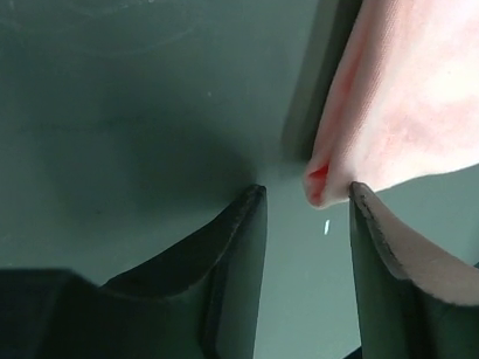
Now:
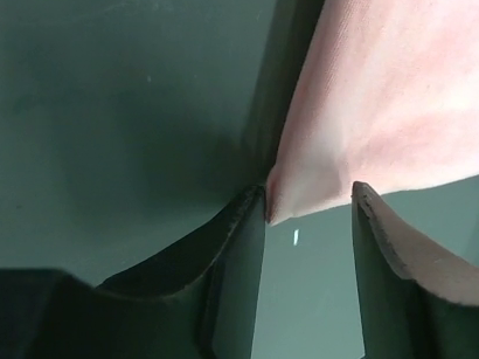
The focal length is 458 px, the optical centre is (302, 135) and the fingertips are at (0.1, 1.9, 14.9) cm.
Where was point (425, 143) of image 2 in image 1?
[451, 129]
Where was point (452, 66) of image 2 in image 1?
out of view
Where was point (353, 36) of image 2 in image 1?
[398, 34]
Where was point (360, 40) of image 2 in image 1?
[404, 37]
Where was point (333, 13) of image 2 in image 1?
[378, 14]
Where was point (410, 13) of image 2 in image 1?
[446, 9]
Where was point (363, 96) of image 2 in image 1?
[403, 89]
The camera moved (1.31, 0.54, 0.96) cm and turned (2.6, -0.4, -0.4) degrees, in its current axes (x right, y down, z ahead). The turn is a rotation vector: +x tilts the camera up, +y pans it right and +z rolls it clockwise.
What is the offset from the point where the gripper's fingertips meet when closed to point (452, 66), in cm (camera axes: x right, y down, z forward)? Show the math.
Match in image 1: out of view, so can't triangulate
Estimated depth ≈ 18.6 cm
Right of the camera = (x − centre x) × depth / focal length = (452 − 302) × 18.6 / 458 = 6.1 cm
Down from the camera = (y − centre y) × depth / focal length = (66 − 135) × 18.6 / 458 = -2.8 cm
Offset = (right, down, depth) − fingertips = (6.1, -2.8, 18.6) − (0.1, 1.9, 14.9) = (6.0, -4.7, 3.7) cm
Between the fingers? no
